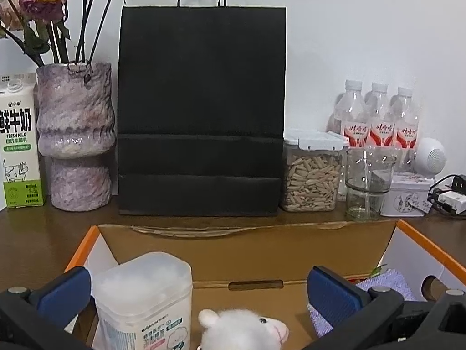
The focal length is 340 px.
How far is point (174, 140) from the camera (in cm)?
50.9
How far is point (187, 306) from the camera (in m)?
0.230
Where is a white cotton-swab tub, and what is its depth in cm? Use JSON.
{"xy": [143, 311], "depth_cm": 20.1}
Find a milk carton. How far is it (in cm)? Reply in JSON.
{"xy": [19, 145], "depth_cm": 51.9}
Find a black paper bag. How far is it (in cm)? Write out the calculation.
Location: (201, 108)
Opposite edges: (116, 110), (284, 112)
Span in the image = √((284 − 116)² + (112 − 110)²) = 168 px
Physical span ≈ 25.2 cm
Depth = focal length × physical span / span in the image = 340 × 25.2 / 168 = 51.0 cm
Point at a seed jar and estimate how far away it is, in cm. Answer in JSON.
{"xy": [312, 175], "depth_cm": 53.0}
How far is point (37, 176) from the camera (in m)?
0.542
